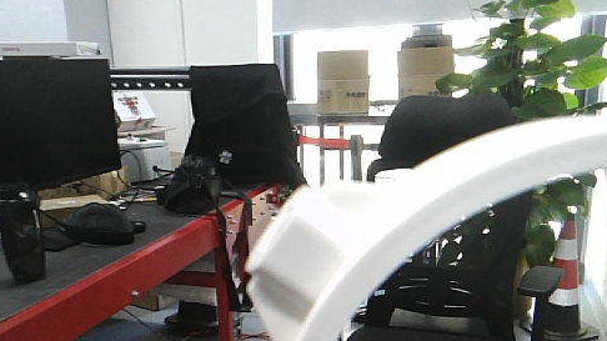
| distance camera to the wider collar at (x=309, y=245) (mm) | 89 |
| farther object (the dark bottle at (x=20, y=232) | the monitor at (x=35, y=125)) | monitor |
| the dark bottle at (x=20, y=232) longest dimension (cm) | 21.5 |
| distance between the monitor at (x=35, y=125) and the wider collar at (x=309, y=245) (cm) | 157.2 |
